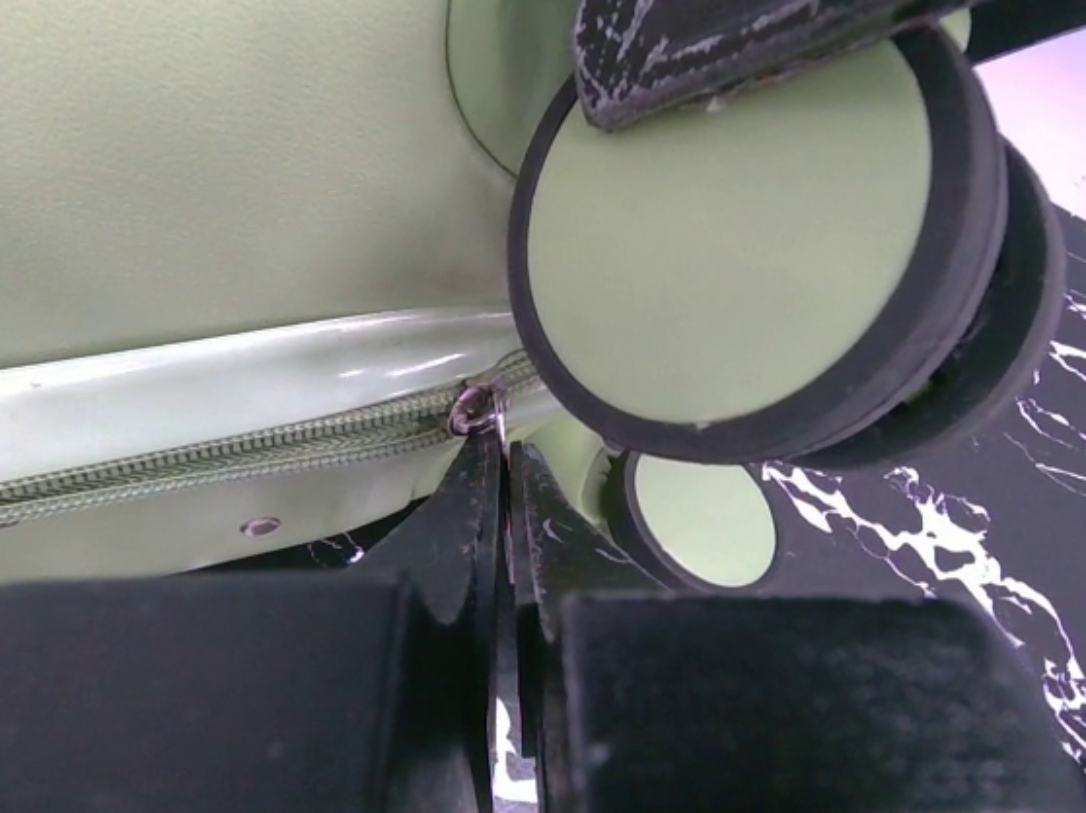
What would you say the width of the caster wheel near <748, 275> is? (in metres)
Roughly 0.037 m.
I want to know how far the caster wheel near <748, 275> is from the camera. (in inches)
Roughly 3.1 in.
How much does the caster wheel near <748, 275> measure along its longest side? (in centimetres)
Roughly 5.8 cm.
